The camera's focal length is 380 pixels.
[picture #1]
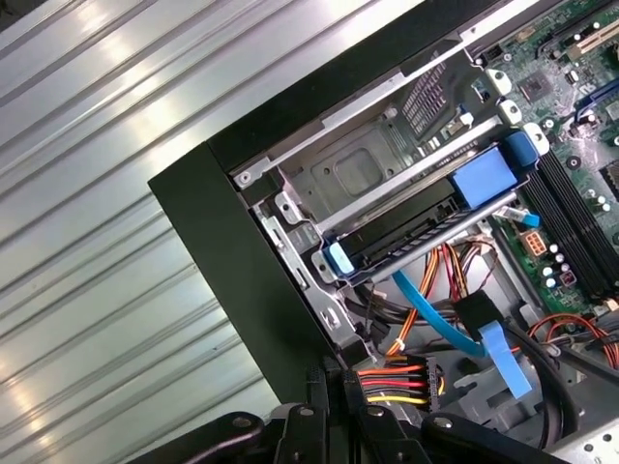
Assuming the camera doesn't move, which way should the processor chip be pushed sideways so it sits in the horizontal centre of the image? left
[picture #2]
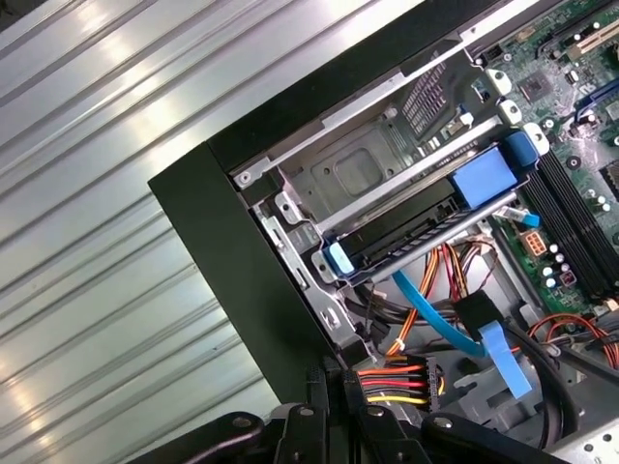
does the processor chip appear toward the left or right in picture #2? right
